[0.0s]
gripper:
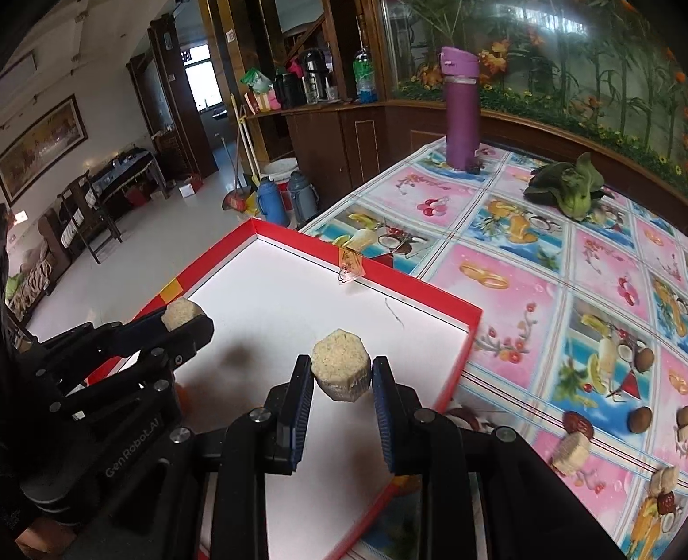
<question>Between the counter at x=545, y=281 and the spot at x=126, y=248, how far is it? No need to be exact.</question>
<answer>312 centimeters</answer>
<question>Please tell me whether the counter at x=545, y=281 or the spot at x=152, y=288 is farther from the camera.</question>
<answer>the spot at x=152, y=288</answer>
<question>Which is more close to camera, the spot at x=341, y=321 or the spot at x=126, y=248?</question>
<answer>the spot at x=341, y=321</answer>
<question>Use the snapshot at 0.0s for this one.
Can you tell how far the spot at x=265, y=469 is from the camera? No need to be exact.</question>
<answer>6 centimeters</answer>
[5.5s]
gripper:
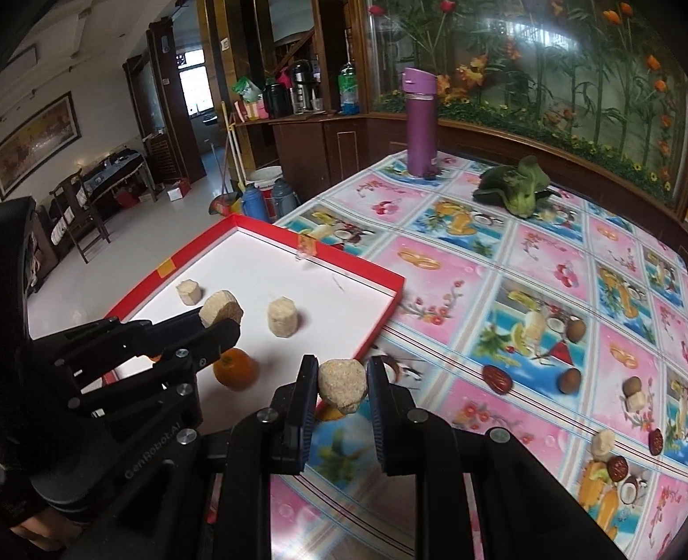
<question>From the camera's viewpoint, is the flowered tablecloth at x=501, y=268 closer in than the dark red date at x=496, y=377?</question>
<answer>no</answer>
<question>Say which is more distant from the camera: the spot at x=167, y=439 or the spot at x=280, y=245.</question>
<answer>the spot at x=280, y=245</answer>
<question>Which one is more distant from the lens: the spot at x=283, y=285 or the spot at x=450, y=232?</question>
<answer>the spot at x=450, y=232</answer>
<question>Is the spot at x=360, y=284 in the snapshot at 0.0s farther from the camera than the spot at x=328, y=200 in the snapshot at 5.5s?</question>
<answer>no</answer>
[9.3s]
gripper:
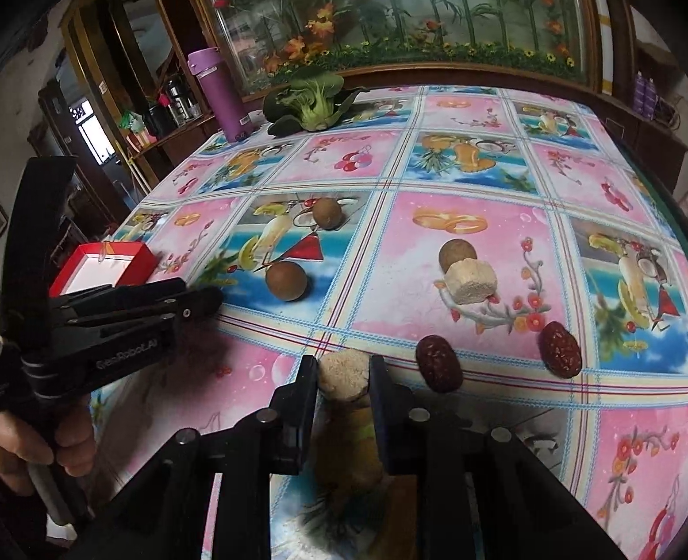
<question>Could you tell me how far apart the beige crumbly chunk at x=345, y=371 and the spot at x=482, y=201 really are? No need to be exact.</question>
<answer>16 centimeters</answer>
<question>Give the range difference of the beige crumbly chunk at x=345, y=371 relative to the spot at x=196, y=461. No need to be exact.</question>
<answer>6 centimeters</answer>
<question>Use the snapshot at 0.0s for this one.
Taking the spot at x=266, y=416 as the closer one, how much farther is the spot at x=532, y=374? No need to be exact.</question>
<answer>9 centimeters</answer>
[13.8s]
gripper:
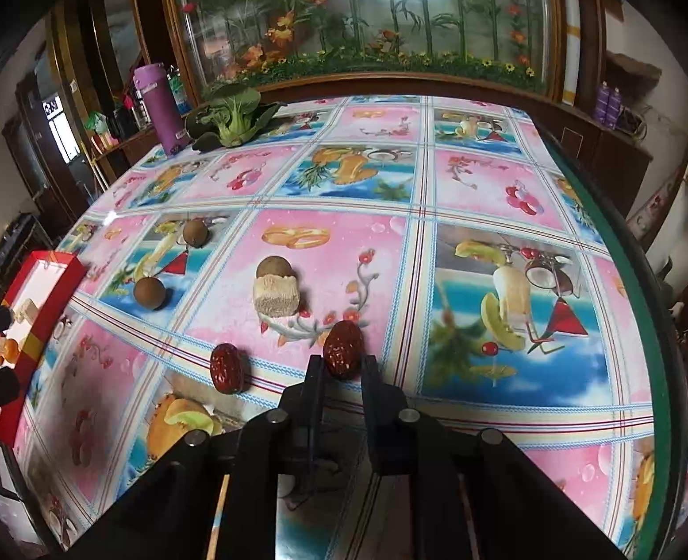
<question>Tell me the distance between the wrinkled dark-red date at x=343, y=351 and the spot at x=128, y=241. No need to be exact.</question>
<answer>29 centimeters</answer>
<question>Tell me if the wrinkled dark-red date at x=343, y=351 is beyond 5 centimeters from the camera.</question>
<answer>yes</answer>
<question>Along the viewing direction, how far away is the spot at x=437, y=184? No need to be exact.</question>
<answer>23 centimeters</answer>
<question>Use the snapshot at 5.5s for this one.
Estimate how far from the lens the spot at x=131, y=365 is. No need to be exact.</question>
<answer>21 centimeters</answer>
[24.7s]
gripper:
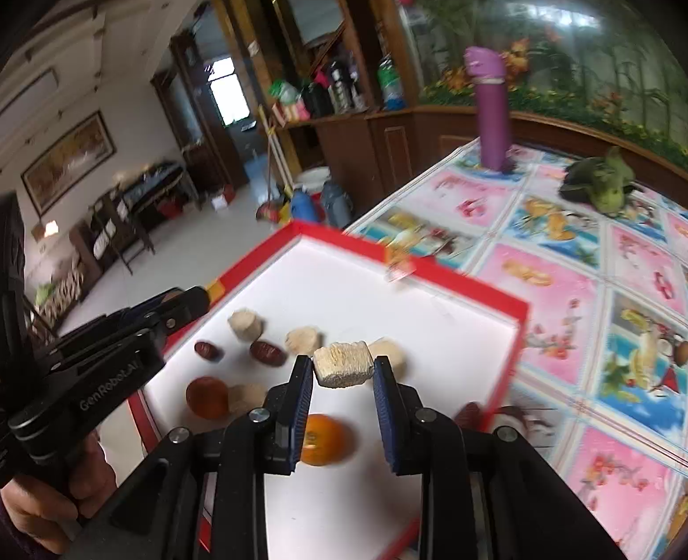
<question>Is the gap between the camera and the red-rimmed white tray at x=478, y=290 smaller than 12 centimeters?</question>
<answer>no</answer>
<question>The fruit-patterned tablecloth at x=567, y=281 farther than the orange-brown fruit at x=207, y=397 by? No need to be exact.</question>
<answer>4 centimeters</answer>
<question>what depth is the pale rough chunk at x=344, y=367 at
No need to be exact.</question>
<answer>11 centimeters</answer>
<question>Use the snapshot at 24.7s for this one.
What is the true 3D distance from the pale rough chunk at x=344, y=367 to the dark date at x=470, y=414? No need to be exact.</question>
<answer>9 centimeters</answer>
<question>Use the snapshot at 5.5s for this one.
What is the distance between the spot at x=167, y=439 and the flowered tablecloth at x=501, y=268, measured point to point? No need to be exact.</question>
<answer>34 centimeters</answer>
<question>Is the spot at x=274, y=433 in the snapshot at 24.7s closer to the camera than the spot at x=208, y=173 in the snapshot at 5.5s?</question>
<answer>yes</answer>
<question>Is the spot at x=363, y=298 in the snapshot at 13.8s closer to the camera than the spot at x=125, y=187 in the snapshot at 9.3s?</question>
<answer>yes</answer>
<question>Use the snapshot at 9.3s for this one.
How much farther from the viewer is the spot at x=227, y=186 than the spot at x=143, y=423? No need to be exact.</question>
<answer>18 centimeters</answer>
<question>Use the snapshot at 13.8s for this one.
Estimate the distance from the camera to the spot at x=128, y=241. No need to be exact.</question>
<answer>24 centimeters</answer>
